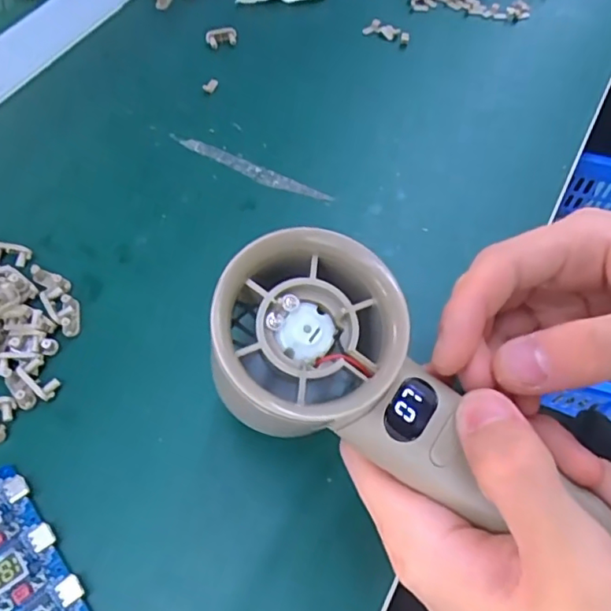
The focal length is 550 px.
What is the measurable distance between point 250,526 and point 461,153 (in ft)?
0.73

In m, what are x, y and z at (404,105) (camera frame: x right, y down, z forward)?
(0.058, -0.117, 0.324)

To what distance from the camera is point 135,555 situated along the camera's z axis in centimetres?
20.5

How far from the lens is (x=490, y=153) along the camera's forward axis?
31.0cm

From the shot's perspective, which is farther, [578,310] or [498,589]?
[578,310]

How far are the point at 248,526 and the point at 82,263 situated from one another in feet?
0.47

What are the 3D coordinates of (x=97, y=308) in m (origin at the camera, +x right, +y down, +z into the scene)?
(-0.095, 0.001, 0.253)

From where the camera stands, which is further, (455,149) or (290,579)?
(455,149)

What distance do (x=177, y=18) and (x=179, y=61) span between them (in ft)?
0.16

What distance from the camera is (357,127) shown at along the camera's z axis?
316mm

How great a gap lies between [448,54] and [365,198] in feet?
0.43

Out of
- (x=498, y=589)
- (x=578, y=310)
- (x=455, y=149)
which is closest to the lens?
(x=498, y=589)

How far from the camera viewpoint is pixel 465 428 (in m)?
0.16

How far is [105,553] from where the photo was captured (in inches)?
8.06

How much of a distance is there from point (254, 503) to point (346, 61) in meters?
0.26

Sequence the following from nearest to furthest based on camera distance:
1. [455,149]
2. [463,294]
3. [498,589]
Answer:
[498,589] < [463,294] < [455,149]

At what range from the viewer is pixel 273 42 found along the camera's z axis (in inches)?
13.65

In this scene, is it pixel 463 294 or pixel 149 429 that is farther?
pixel 149 429

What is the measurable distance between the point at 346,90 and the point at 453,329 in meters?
0.20

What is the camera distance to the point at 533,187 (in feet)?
0.98

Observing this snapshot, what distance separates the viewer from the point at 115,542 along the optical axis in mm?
207

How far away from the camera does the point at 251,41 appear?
0.35 m

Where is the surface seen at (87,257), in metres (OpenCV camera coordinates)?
(-0.105, -0.023, 0.267)
